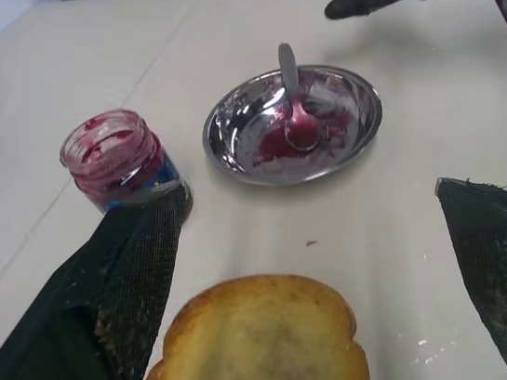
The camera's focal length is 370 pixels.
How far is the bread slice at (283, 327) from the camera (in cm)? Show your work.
Physical size ≈ 9.5 cm
Opposite edges: (169, 327), (355, 327)
Apparent size = 355 − 169 = 186 px
Distance from the camera = focal length × physical size ÷ apparent size = 370 × 9.5 ÷ 186 = 18.9 cm
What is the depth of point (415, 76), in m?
0.326
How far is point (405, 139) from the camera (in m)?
0.275
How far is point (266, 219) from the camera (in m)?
0.251
